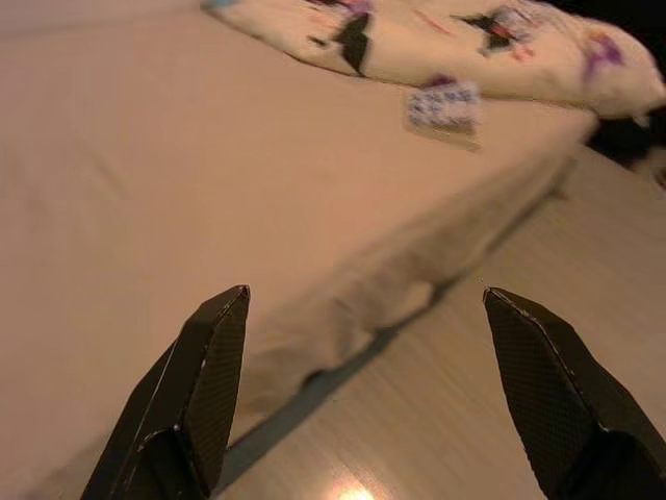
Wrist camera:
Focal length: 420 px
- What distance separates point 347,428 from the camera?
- 845 millimetres
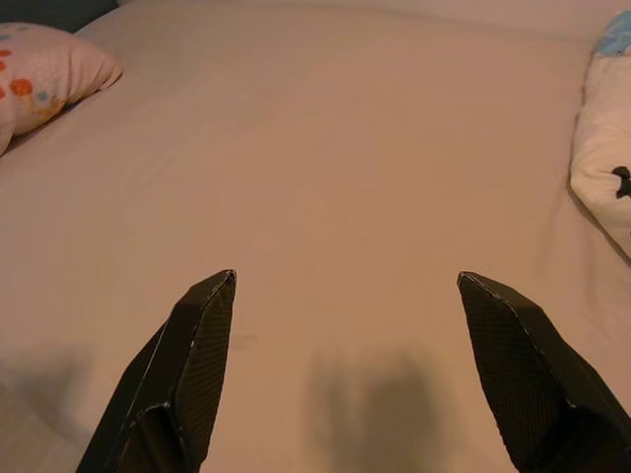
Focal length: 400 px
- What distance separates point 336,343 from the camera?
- 344 millimetres
